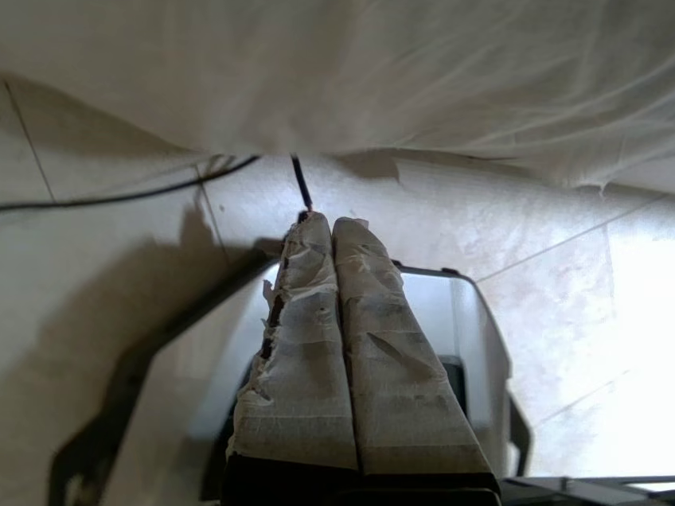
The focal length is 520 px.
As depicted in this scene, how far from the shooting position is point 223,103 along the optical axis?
0.381m

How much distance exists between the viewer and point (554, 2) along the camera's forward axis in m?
0.307

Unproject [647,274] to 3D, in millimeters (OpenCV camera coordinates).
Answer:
(598, 42, 1061)

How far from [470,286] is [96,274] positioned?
0.457 m

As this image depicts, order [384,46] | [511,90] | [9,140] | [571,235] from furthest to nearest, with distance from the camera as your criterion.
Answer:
[571,235]
[9,140]
[511,90]
[384,46]

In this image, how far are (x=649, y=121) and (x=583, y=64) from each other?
0.131 m

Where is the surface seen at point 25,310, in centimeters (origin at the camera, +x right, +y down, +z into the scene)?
(-38.7, 7.1, 60.3)

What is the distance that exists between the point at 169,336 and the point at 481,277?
584mm

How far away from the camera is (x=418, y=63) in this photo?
32.7 centimetres

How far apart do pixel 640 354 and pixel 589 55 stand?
0.942 m

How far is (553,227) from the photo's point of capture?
37.09 inches

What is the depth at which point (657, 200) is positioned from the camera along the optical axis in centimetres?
104.4

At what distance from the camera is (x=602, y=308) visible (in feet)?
3.377

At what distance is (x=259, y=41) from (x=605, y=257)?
903 millimetres

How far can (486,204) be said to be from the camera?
876 mm

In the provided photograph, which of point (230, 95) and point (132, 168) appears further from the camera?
point (132, 168)

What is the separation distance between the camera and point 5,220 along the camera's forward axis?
0.582 meters

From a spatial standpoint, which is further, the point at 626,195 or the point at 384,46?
the point at 626,195

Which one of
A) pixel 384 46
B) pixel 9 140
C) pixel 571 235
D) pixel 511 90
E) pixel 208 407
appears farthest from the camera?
pixel 571 235

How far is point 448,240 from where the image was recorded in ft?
2.816

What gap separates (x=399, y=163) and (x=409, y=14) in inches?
20.24

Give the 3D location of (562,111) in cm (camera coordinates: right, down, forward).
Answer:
(16.1, -10.2, 39.2)
